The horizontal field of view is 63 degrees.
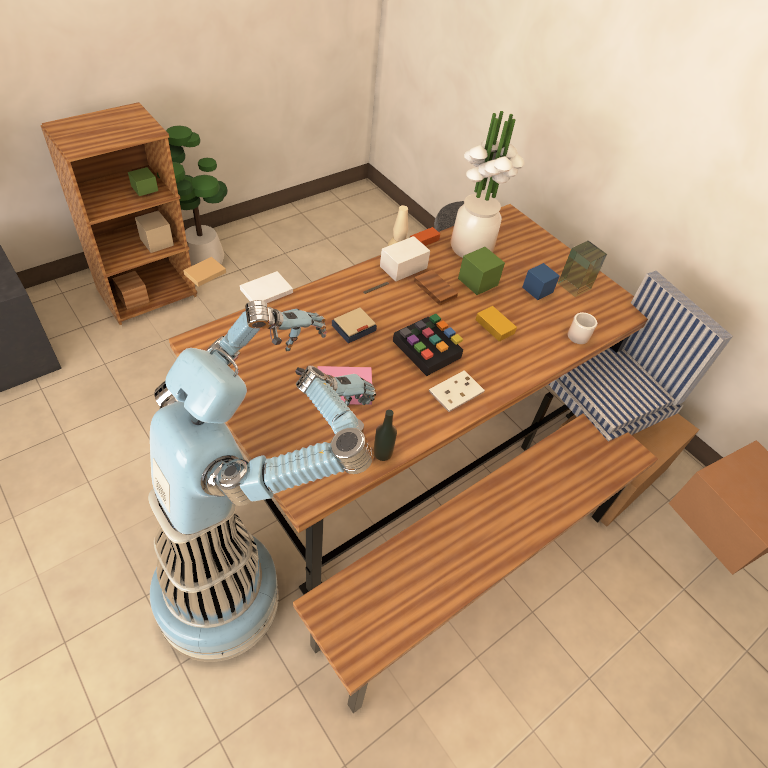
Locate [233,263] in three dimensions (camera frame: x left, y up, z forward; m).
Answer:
(0.936, 0.749, 3.874)

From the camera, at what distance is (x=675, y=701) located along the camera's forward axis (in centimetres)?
245.3

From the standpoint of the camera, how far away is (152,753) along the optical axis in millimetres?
2180

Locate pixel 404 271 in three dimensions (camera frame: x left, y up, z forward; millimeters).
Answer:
(-90, 492, 2722)

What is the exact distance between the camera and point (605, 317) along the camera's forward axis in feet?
8.896

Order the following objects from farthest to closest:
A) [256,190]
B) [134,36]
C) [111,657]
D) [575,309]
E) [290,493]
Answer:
[256,190]
[134,36]
[575,309]
[111,657]
[290,493]

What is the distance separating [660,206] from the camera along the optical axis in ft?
9.240

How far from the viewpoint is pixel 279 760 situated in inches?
86.69

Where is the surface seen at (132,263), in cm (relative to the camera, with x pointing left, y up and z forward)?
(131.6, 63.1, 326.0)

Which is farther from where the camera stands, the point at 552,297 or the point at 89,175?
the point at 89,175

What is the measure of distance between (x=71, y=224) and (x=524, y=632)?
315.1 centimetres

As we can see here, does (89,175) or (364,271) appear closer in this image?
(364,271)

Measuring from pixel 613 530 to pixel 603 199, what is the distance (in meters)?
1.593

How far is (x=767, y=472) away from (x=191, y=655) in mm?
2338

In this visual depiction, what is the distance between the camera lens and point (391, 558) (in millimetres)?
2194

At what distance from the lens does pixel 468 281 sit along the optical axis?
2732mm

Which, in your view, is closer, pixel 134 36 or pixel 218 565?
pixel 218 565

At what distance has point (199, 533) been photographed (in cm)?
184.0

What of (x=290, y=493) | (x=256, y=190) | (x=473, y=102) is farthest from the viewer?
(x=256, y=190)

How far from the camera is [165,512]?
6.047ft

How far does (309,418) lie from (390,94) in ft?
8.882

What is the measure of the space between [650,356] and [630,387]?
173mm

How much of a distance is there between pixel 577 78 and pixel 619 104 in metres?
0.256
